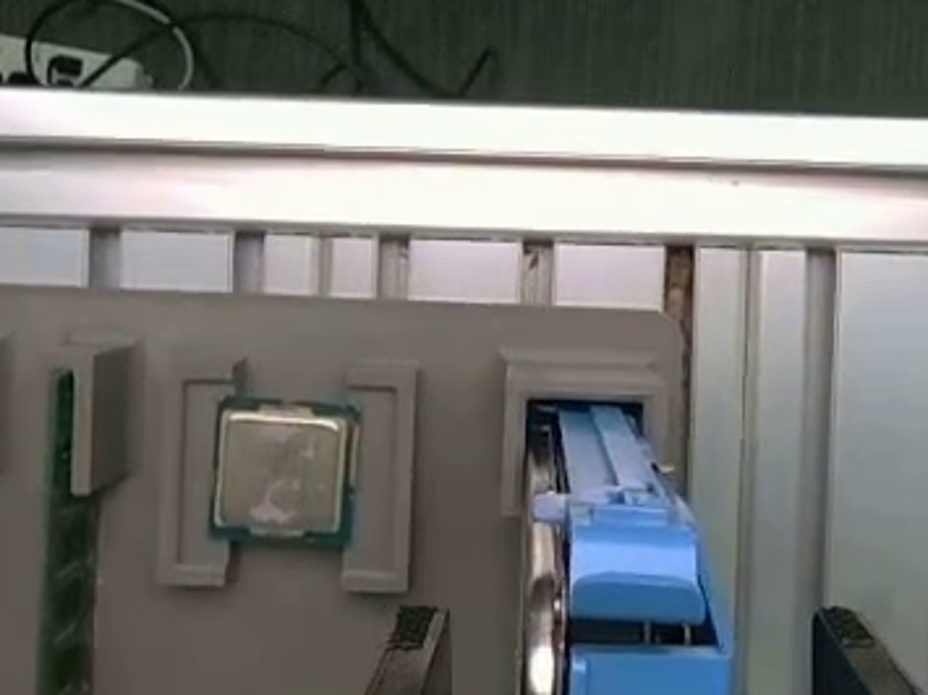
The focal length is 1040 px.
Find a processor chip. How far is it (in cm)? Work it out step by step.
Location: (281, 453)
Endpoints: (214, 467), (352, 477)
Size in pixels = √((352 - 214)² + (477 - 467)²) = 138 px
Actual size ≈ 3.6 cm
Depth = focal length × actual size / size in pixels = 1040 × 3.6 / 138 = 27.1 cm
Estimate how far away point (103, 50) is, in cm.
112.7
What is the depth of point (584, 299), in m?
0.290
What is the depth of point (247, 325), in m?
0.278
